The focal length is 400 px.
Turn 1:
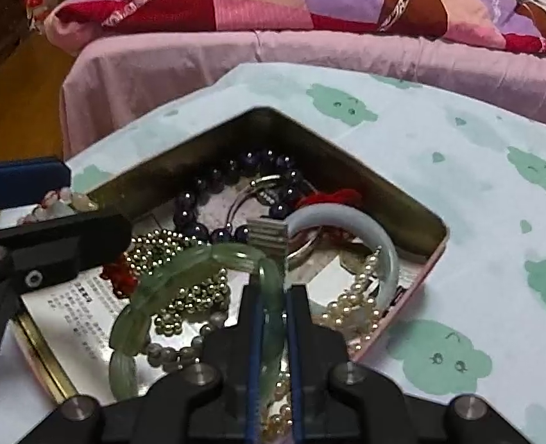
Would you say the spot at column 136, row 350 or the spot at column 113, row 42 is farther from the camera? the spot at column 113, row 42
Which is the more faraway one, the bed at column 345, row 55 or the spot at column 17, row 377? the bed at column 345, row 55
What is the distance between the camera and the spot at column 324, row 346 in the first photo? 3.6 inches
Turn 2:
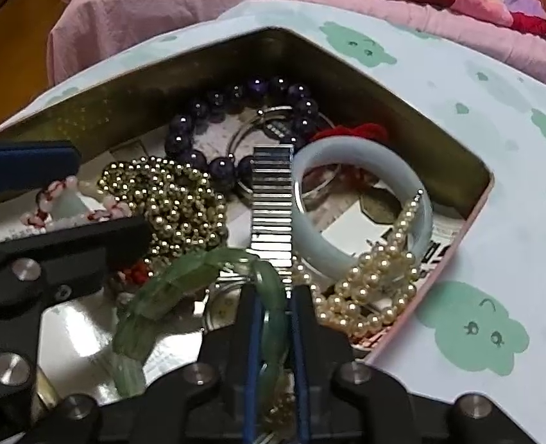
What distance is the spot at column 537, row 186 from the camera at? 8.7 inches
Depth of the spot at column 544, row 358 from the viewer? 6.0 inches
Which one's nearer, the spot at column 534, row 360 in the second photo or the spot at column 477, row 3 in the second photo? the spot at column 534, row 360 in the second photo
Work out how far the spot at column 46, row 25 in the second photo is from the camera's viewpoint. 54.6 inches
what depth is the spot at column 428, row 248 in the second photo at 6.9 inches
